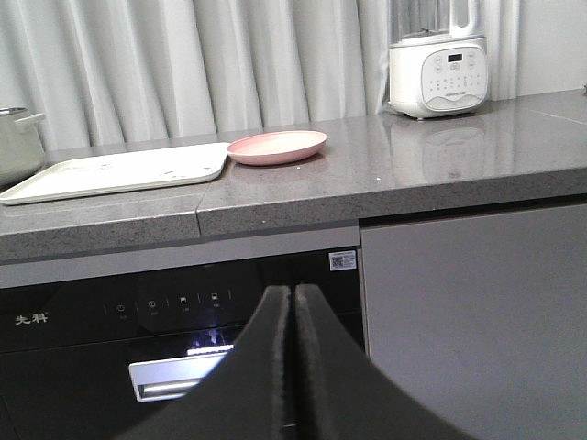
Q: Am I right that the surface at (202,380) is closer to the camera than the pale curtain at (183,64), or not? (Y/N)
A: Y
Q: What's the z-distance of the surface at (269,125) from the camera, in metres? Reply in plain English.
A: The surface at (269,125) lies at roughly 1.287 metres from the camera.
Q: Answer this for the image: the surface at (278,374) closer to the camera than the surface at (136,68)? (Y/N)
A: Y
Q: What depth would a depth sensor at the camera report for the surface at (155,328), in metres? Reply in plain English.
A: The estimated depth of the surface at (155,328) from the camera is 0.711 metres.
Q: please estimate depth for the surface at (516,277)
Answer in metres. Reply in plain English.
A: The surface at (516,277) sits 0.699 metres from the camera.
Q: How much distance separates the camera from the surface at (429,351), in metres? Reply in plain English.
A: Relative to the camera, the surface at (429,351) sits at a depth of 0.743 metres.
